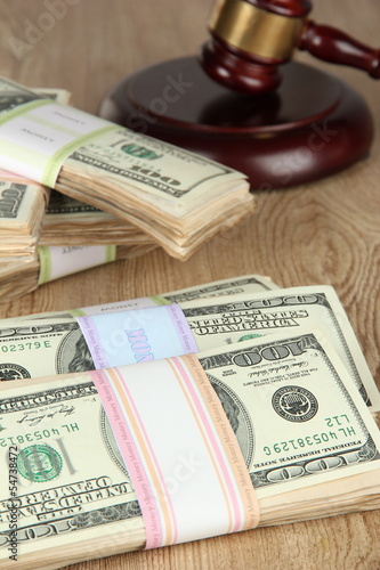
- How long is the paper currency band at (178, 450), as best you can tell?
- around 63 mm
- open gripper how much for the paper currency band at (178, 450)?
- around 37 mm
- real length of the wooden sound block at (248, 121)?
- around 140 mm
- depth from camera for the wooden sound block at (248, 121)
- around 627 mm
